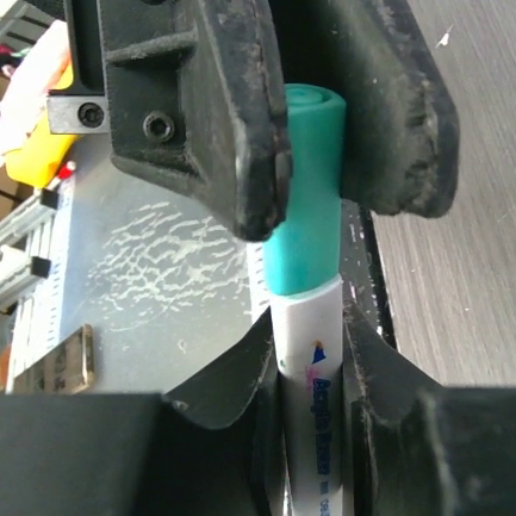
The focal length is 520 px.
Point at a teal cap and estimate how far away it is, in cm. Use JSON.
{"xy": [302, 244], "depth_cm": 8.1}
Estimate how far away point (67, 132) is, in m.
0.12
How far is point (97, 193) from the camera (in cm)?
72.0
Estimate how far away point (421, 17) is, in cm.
46.6
